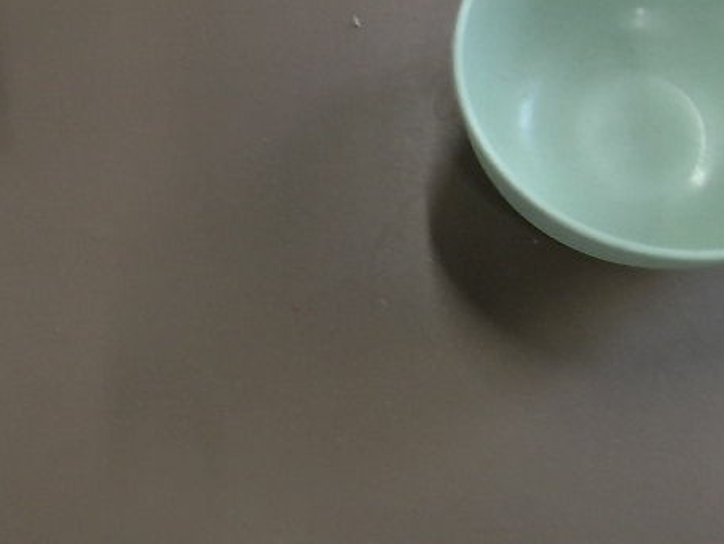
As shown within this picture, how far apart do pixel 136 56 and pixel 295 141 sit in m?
0.079

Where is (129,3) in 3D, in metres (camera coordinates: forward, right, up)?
(0.313, -0.098, 0.114)

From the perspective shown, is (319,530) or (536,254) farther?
(536,254)

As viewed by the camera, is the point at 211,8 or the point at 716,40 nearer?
the point at 716,40

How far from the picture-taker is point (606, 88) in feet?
0.906

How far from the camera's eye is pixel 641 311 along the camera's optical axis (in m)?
0.259

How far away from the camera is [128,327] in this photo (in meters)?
0.270

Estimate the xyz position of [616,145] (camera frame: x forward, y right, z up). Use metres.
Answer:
(0.271, 0.092, 0.046)

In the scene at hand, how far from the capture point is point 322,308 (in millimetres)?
268

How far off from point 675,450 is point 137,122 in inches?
9.17

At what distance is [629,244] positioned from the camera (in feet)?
0.684

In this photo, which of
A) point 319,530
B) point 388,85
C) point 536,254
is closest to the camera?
point 319,530

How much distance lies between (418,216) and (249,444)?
4.05 inches

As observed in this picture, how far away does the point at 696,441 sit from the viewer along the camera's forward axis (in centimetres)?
24.6

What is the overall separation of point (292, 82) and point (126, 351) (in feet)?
0.406

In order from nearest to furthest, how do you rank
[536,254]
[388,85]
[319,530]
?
[319,530], [536,254], [388,85]

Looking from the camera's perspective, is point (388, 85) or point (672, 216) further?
point (388, 85)

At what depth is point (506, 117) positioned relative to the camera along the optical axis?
27.0cm

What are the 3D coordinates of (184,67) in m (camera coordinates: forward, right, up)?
(0.302, -0.073, 0.083)

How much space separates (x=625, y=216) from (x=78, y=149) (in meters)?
0.210

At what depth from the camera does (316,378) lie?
0.260 metres

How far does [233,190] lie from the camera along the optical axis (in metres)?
0.284
